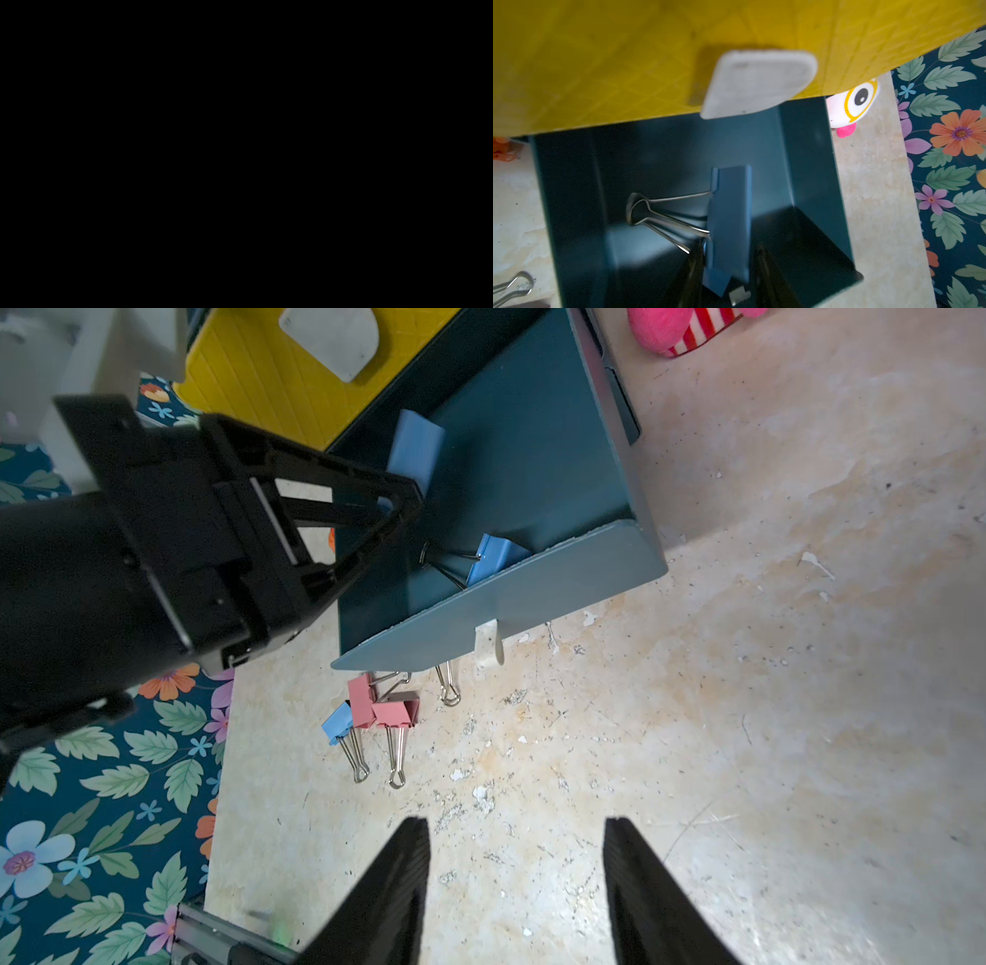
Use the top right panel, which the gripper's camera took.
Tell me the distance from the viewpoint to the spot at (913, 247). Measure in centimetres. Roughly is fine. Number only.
37
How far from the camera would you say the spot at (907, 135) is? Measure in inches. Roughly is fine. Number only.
17
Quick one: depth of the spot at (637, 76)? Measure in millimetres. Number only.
53
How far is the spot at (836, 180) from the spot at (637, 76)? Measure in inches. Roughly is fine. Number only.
7
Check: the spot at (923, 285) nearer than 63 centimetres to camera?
yep
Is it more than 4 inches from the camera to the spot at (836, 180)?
yep
